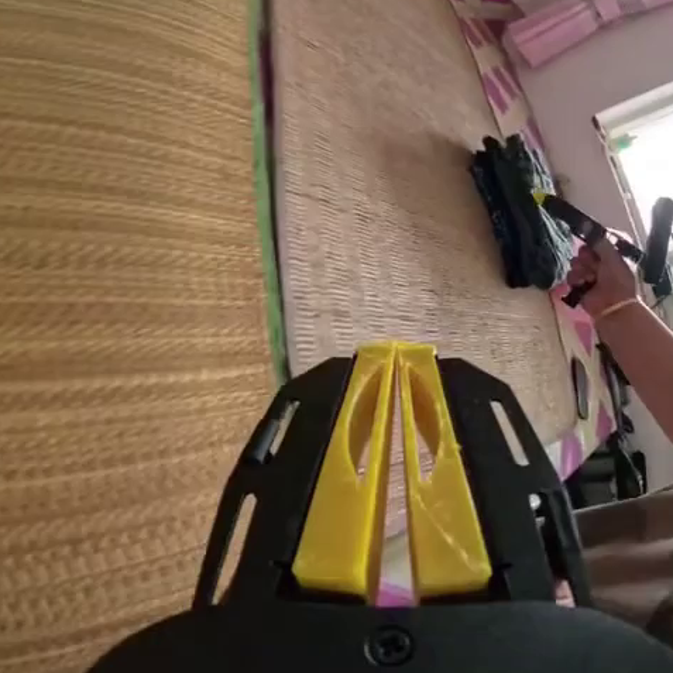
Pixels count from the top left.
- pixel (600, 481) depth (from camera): 49.3 in.
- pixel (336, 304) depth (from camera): 18.9 in.
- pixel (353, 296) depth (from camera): 19.8 in.
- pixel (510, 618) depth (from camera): 1.8 in.
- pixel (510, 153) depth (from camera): 32.5 in.
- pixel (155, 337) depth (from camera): 12.8 in.
